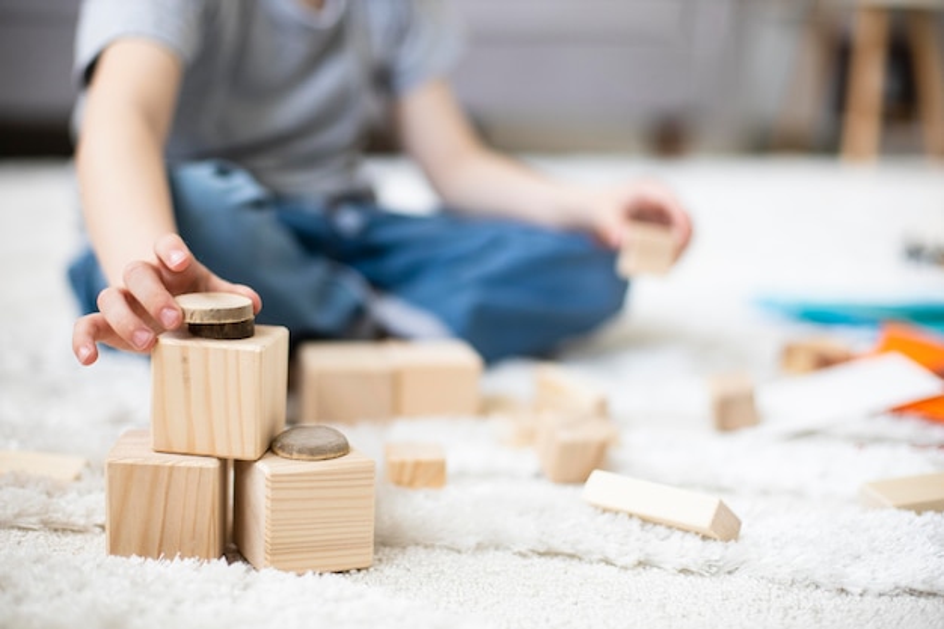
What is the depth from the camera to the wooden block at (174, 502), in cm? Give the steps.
Edge pixels: (147, 431), (147, 557)
Actual span across the line of sight ≈ 5.9 cm
Span in pixels = 557 − 431 = 126 px
Focal length ≈ 1020 px
Distance = focal length × actual span ÷ span in pixels = 1020 × 5.9 ÷ 126 = 47.8 cm
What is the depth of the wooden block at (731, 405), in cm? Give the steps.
Edge pixels: (728, 374), (737, 429)
Actual span across the line of sight ≈ 4.1 cm
Span in pixels = √((737 − 728)² + (429 − 374)²) = 56 px
Distance = focal length × actual span ÷ span in pixels = 1020 × 4.1 ÷ 56 = 74.7 cm
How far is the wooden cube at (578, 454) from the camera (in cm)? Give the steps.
Edge pixels: (542, 439), (614, 439)
Actual span across the line of sight ≈ 4.4 cm
Span in pixels = 614 − 542 = 72 px
Distance = focal length × actual span ÷ span in pixels = 1020 × 4.4 ÷ 72 = 62.3 cm
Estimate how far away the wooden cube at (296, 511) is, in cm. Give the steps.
Edge pixels: (234, 511), (375, 511)
Actual span across the line of sight ≈ 6.6 cm
Span in pixels = 375 − 234 = 141 px
Distance = focal length × actual span ÷ span in pixels = 1020 × 6.6 ÷ 141 = 47.7 cm
